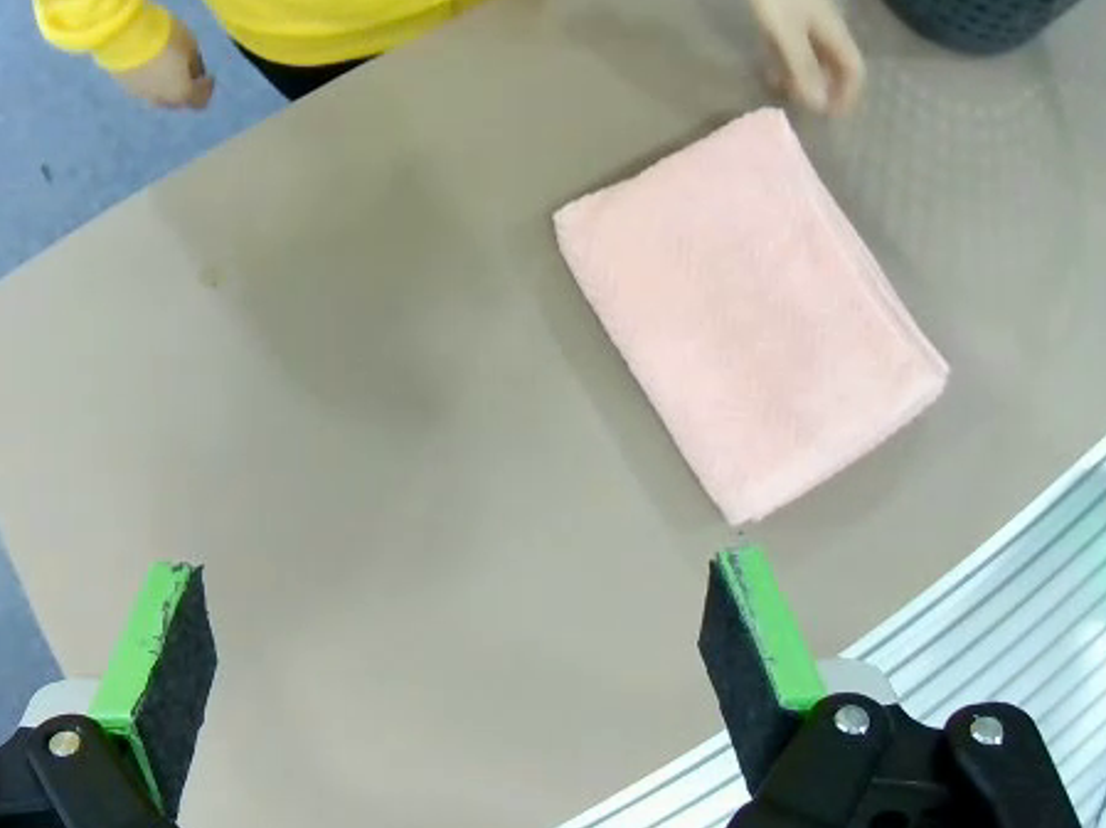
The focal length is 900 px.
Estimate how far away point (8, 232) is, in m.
1.673
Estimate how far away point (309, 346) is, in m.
0.675
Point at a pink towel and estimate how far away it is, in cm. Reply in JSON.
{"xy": [772, 346], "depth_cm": 59.7}
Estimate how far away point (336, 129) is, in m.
0.715
